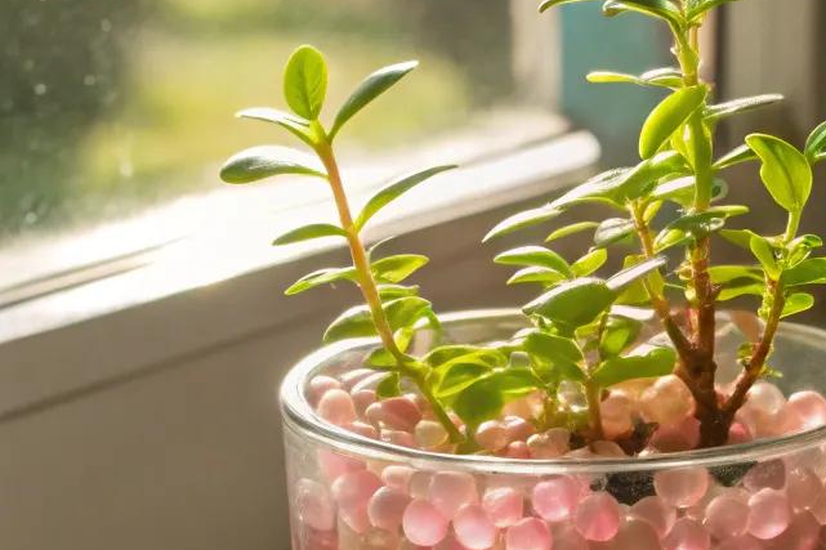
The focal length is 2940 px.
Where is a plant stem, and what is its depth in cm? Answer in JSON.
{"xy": [374, 291], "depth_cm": 42.7}
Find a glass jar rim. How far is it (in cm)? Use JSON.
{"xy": [594, 461], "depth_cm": 40.2}
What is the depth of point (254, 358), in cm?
57.6
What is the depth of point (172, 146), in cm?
57.2
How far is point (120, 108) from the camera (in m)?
0.559
